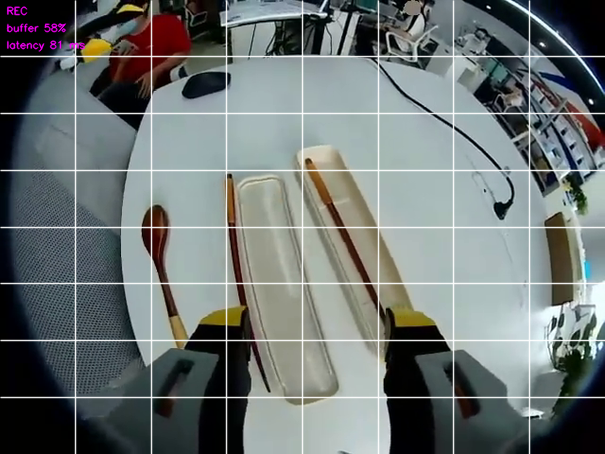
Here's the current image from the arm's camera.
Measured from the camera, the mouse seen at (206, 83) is 26.6 cm away.
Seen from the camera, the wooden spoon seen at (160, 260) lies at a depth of 16.2 cm.
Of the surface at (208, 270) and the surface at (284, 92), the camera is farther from the surface at (284, 92).
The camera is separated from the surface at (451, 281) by 20.3 cm.
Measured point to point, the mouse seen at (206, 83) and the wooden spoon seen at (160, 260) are 31.6 cm apart.
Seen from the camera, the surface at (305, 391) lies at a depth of 13.9 cm.
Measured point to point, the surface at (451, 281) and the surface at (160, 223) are 35.4 cm apart.
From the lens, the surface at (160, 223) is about 17.3 cm away.
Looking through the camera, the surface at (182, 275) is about 16.7 cm away.
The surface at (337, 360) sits 15.6 cm from the camera.
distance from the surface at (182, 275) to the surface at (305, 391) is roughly 16.7 cm
